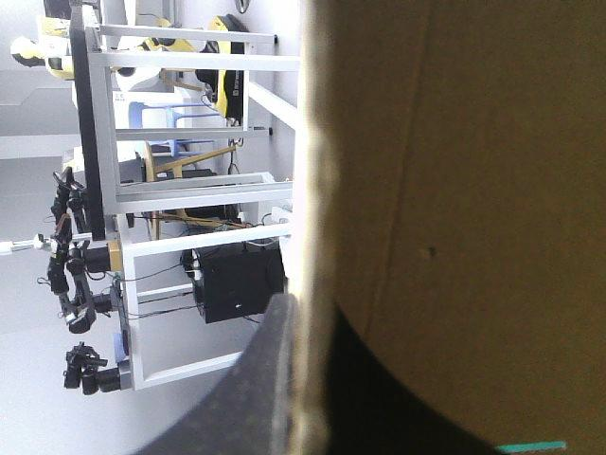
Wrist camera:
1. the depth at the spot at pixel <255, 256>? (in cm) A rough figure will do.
The distance from the camera to the spot at pixel <255, 256> is 217cm.
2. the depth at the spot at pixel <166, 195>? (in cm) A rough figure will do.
The distance from the camera to the spot at pixel <166, 195> is 184cm.
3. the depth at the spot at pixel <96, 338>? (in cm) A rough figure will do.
The distance from the camera to the spot at pixel <96, 338> is 237cm.
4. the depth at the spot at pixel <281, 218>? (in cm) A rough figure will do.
The distance from the camera to the spot at pixel <281, 218> is 223cm.
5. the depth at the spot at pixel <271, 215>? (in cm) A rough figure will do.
The distance from the camera to the spot at pixel <271, 215> is 233cm.
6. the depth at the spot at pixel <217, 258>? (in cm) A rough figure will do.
The distance from the camera to the spot at pixel <217, 258> is 210cm.
